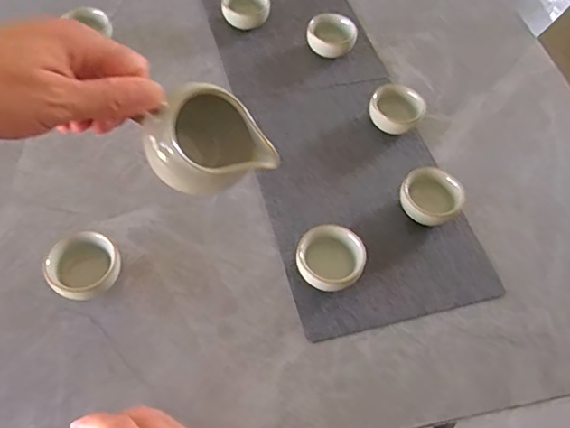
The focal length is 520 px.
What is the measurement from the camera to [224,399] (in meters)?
0.418

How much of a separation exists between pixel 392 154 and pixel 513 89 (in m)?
0.204

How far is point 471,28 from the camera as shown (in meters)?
0.710

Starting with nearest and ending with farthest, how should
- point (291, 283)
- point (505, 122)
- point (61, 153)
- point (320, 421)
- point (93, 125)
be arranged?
point (93, 125) → point (320, 421) → point (291, 283) → point (61, 153) → point (505, 122)

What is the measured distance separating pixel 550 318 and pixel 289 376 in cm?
24.8

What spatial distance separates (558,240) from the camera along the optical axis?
0.527 meters

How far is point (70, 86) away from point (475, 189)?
416 mm

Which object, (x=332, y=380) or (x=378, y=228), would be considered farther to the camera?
(x=378, y=228)

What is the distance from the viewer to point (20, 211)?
19.63 inches

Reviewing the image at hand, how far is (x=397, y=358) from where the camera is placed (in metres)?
0.447

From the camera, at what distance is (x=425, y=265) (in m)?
0.500

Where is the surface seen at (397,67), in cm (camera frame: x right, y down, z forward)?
(14.0, -18.3, 64.8)

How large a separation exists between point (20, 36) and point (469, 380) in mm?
414

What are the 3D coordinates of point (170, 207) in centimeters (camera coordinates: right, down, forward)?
(-11.5, -0.7, 51.9)

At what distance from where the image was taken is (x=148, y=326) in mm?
447

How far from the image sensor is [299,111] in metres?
0.603

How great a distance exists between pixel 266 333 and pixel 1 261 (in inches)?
9.77

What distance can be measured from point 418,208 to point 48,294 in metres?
0.351

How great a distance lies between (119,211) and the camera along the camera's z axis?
20.10 inches

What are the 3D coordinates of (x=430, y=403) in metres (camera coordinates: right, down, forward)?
(0.120, 0.156, 0.426)

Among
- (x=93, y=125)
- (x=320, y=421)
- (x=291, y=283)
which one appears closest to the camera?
(x=93, y=125)

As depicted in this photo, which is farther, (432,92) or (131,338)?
(432,92)

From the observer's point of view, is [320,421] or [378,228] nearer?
[320,421]
